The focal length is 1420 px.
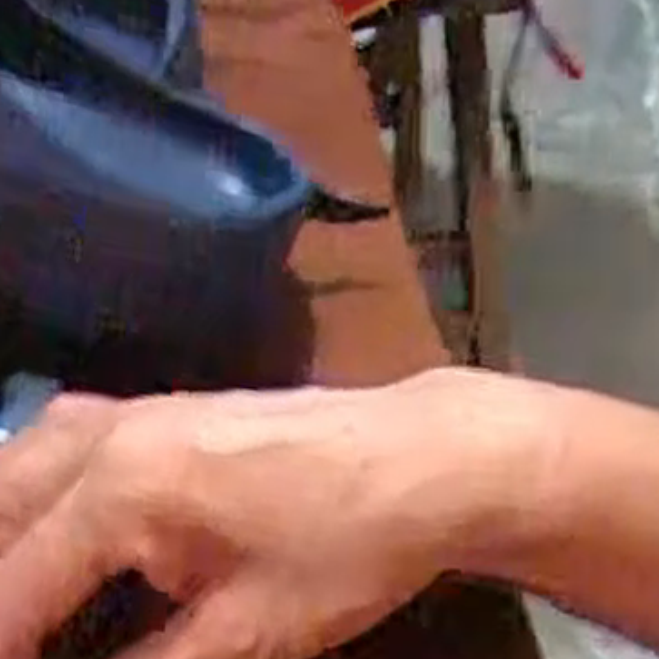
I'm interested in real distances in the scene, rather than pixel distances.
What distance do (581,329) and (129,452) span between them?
4.943 ft

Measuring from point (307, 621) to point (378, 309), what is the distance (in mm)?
162

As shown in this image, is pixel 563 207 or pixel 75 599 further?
pixel 563 207

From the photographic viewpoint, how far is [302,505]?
0.306 m

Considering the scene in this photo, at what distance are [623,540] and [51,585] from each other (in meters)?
0.129

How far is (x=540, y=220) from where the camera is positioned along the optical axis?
5.415 ft

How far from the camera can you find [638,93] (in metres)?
1.735

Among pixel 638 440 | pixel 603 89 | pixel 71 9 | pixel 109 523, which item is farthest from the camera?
pixel 603 89

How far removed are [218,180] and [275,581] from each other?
156 mm

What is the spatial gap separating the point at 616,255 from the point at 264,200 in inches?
52.62

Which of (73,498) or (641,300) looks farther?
(641,300)

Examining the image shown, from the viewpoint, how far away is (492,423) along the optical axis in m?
0.334

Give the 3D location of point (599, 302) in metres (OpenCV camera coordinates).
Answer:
(0.320, -0.034, 1.750)

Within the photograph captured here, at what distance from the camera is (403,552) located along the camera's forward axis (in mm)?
314

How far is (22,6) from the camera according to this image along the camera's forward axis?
1.333 ft

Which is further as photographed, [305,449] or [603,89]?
[603,89]

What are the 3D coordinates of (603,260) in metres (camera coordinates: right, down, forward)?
(0.318, -0.082, 1.712)

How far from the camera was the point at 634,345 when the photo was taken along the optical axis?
1.797m

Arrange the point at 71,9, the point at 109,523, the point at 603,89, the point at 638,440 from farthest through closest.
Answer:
1. the point at 603,89
2. the point at 71,9
3. the point at 638,440
4. the point at 109,523

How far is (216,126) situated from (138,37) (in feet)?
0.128

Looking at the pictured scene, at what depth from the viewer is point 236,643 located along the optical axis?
1.017 ft

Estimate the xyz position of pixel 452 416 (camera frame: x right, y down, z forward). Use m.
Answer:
(0.028, 0.020, 0.332)

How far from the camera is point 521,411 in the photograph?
1.125 feet
